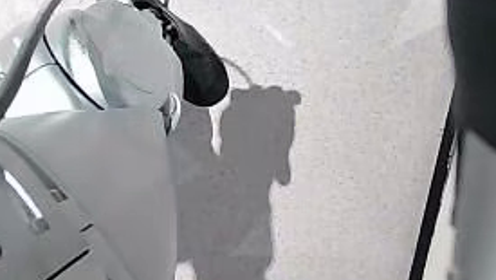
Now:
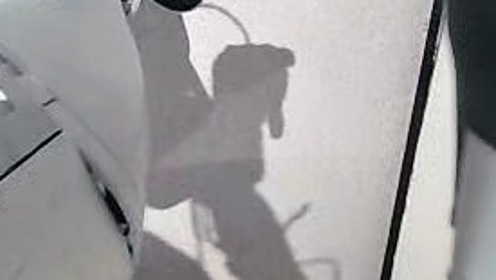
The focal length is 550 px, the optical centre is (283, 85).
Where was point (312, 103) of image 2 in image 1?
[325, 201]
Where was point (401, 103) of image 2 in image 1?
[413, 206]
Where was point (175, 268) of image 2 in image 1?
out of view
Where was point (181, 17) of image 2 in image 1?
[202, 109]
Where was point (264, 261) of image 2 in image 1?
out of view
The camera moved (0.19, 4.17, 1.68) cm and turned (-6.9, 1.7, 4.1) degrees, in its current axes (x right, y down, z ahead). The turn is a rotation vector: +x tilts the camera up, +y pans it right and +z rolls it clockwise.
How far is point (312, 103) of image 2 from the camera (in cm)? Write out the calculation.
In image 1: (325, 201)
Lens distortion: small
Corrected for the turn = (325, 201) rotated by (6.9, -1.7, -4.1) degrees = (314, 130)
Parallax in y = 130 − 103 = 27 px
Pixels from centre = 130 − 85 = 45 px
Depth = (focal length × move down − pixels from centre × move ahead) ÷ parallax = (550 × 4.17 − 45 × 1.68) ÷ 27 = (2293.5 − 75.6) ÷ 27 = 2217.9 ÷ 27 = 82.1 cm
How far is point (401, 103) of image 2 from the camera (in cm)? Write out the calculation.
In image 1: (413, 206)
Lens distortion: small
Corrected for the turn = (413, 206) rotated by (6.9, -1.7, -4.1) degrees = (399, 129)
Parallax in y = 129 − 103 = 26 px
Pixels from centre = 129 − 85 = 44 px
Depth = (focal length × move down − pixels from centre × move ahead) ÷ parallax = (550 × 4.17 − 44 × 1.68) ÷ 26 = (2293.5 − 73.92) ÷ 26 = 2219.58 ÷ 26 = 85.4 cm
